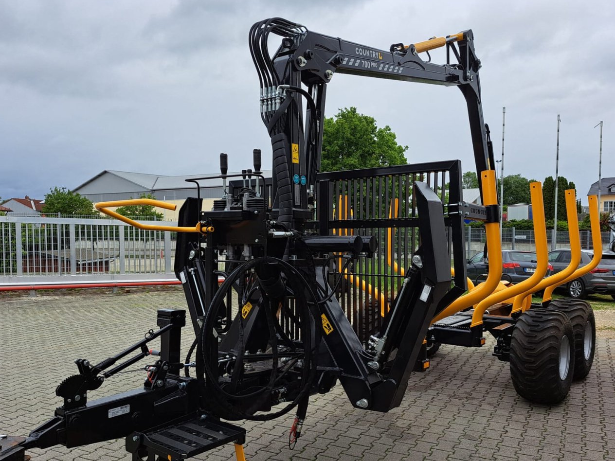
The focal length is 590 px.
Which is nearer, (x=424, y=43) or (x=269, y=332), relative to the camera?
(x=269, y=332)

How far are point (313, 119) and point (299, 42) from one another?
2.07 feet

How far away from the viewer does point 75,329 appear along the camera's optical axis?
399 inches

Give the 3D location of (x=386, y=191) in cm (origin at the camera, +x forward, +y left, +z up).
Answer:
(472, -63, 31)

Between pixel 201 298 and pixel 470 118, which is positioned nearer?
pixel 201 298

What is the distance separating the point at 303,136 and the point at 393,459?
2.65 metres

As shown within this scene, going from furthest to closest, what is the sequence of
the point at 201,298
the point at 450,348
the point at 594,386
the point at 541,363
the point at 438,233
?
the point at 450,348 > the point at 594,386 > the point at 541,363 > the point at 201,298 > the point at 438,233

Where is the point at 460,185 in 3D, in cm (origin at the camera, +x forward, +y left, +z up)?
(442, -114, 34)

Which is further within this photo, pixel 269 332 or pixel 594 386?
pixel 594 386

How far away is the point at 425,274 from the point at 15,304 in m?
12.1

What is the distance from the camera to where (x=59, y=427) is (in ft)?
9.55

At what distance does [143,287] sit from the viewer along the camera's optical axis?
1646cm

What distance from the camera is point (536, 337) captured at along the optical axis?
5.66 meters

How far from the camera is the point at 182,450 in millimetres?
2929

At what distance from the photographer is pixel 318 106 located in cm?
513

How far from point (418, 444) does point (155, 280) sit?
41.2ft

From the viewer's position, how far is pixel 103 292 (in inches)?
619

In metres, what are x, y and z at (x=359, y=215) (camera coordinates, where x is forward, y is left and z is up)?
(4.90, -0.43, 0.12)

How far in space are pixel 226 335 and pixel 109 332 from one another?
5994 millimetres

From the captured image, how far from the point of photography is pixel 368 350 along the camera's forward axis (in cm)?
424

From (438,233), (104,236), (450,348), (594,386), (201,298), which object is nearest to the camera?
(438,233)

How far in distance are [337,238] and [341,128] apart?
33.1 m

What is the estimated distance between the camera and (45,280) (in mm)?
14820
